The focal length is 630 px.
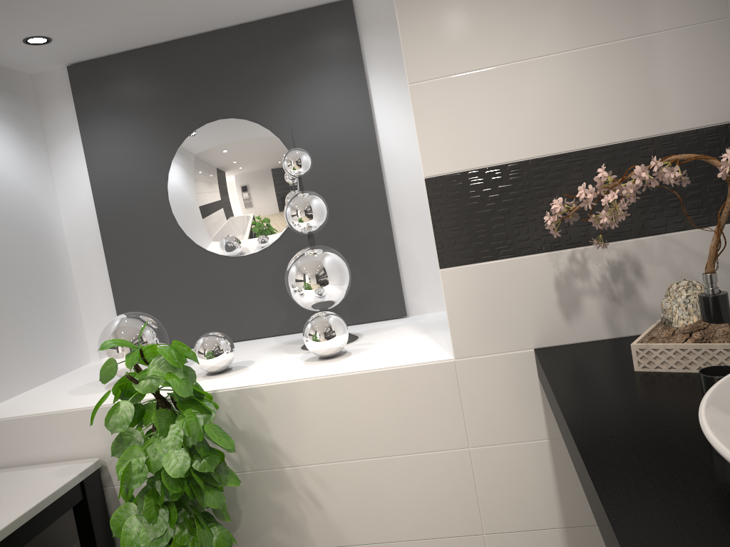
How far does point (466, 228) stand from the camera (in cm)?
189

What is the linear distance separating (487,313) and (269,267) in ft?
4.10

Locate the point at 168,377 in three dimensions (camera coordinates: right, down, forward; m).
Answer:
(-0.55, 0.35, 1.78)

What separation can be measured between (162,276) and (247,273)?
41 centimetres

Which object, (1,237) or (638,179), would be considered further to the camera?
(1,237)

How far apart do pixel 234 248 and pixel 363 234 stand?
592 millimetres

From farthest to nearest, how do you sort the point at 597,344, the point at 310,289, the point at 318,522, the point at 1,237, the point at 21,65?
the point at 21,65
the point at 1,237
the point at 310,289
the point at 318,522
the point at 597,344

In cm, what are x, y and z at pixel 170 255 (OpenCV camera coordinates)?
(-90, 1, 292)

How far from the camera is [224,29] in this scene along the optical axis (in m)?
2.79

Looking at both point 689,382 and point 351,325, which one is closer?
point 689,382

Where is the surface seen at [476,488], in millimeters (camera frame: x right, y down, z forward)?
(345, 732, 1956)

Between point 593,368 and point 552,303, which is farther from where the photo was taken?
point 552,303

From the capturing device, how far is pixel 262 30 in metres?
2.76

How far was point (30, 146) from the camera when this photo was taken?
9.46 ft

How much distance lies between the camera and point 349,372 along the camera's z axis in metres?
1.99

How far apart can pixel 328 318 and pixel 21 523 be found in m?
1.08

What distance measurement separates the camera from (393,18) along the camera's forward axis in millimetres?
2694

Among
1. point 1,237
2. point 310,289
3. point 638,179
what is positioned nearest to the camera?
point 638,179

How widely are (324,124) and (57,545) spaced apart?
1901 mm

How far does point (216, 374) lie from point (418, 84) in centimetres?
125

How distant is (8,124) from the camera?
276 centimetres

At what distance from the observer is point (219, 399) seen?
206 cm

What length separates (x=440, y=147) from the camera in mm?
1877
